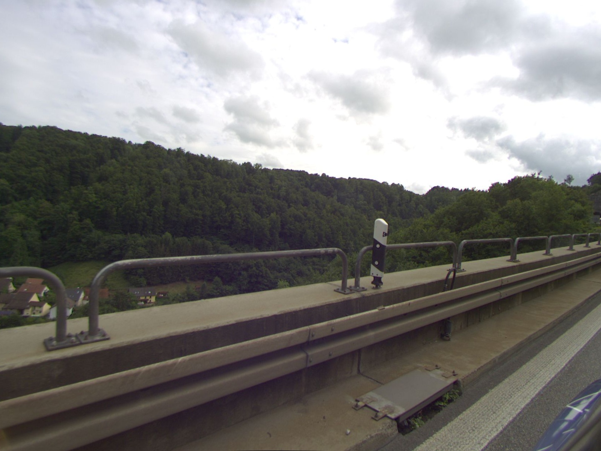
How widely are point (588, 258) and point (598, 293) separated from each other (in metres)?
2.27

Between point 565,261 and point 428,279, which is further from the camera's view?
point 428,279

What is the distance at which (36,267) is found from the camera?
5.74 feet

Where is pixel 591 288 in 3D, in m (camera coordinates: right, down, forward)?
(6.30, 1.32, 8.51)

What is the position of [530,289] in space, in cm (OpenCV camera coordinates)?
(411, 110, 697)

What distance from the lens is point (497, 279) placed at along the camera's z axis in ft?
17.6

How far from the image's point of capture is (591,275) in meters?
10.3

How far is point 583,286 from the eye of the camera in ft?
28.7

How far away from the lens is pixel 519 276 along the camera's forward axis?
5976 mm

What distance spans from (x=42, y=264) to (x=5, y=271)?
0.15m

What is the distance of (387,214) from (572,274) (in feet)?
26.7

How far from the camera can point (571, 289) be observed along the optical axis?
822cm

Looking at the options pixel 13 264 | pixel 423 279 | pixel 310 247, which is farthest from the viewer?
pixel 423 279

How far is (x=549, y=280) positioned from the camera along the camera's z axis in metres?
7.24

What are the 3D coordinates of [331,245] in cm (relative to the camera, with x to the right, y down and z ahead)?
(27, 17, 328)

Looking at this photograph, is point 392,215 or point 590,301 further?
point 590,301

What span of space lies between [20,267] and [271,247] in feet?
4.98

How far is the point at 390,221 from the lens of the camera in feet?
12.2

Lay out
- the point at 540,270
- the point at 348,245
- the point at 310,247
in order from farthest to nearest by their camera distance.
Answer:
the point at 540,270, the point at 348,245, the point at 310,247

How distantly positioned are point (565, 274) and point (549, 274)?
1.14 metres

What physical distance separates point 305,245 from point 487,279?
11.8 feet

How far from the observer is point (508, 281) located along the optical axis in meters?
5.66

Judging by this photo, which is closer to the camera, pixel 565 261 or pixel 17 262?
pixel 17 262
